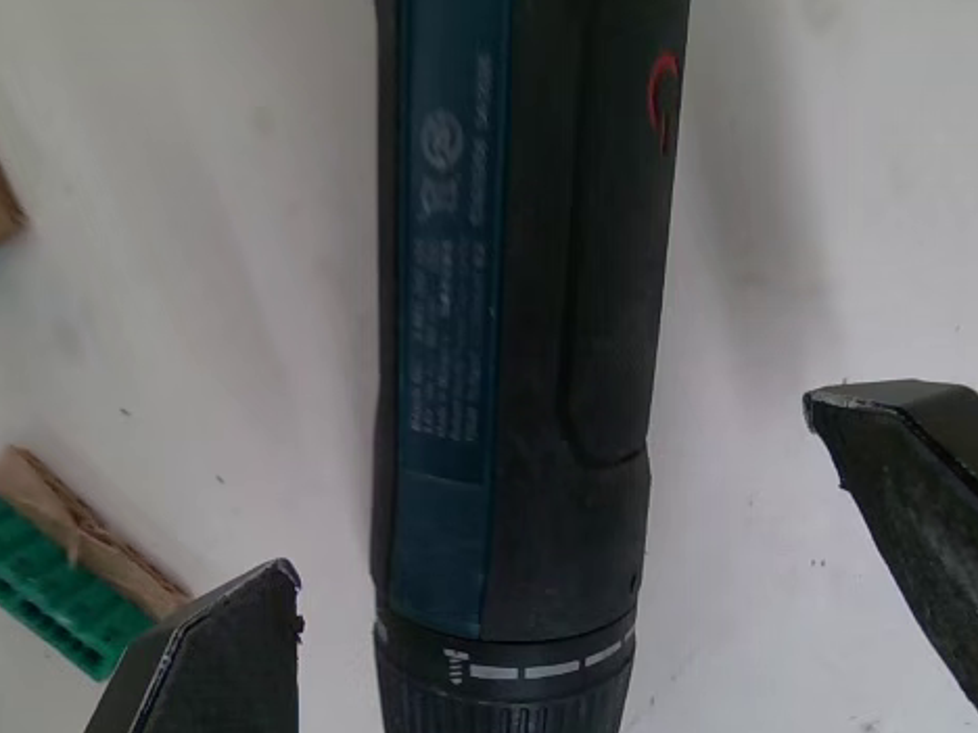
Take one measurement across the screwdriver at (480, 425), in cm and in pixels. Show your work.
Actual span ≈ 3.6 cm
Opposite edges: (377, 425), (649, 426)
Span in the image = √((649 - 377)² + (426 - 425)²) = 272 px
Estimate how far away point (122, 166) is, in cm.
13.6
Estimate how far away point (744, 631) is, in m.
0.136
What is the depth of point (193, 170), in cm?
13.4
